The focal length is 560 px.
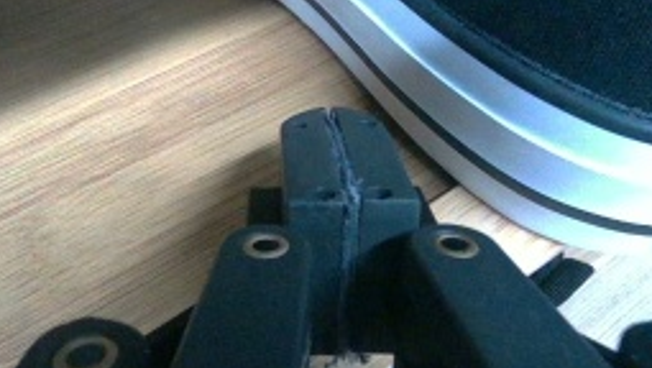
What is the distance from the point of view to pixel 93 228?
4.23 inches

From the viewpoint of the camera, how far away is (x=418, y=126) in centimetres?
12.2

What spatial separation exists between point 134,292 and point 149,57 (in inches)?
2.32

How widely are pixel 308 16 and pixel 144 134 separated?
1.90 inches

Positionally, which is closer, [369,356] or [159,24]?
[369,356]

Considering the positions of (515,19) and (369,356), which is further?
(515,19)

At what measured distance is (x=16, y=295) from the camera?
0.100 meters

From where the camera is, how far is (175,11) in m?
0.138

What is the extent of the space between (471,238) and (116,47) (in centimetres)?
9.9

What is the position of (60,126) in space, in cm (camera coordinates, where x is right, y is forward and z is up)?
(-6.0, 11.9, 1.3)

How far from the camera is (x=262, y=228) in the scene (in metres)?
0.075

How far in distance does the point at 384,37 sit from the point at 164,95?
51 mm

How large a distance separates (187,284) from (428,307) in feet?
0.169

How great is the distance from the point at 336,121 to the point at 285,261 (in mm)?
35

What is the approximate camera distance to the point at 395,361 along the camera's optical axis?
0.270 feet

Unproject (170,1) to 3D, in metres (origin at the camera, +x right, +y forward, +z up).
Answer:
(-0.041, 0.141, 0.048)

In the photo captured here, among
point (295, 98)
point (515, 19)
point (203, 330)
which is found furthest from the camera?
point (295, 98)

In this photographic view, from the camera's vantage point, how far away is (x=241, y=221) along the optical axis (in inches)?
4.33

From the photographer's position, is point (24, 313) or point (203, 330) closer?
point (203, 330)

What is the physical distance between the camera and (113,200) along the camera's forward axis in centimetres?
11.1

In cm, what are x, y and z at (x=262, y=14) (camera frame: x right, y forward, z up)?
(-1.7, 14.0, 4.4)

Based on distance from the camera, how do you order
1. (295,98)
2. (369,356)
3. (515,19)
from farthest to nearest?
(295,98) > (515,19) > (369,356)

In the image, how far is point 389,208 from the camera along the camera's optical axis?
79 millimetres
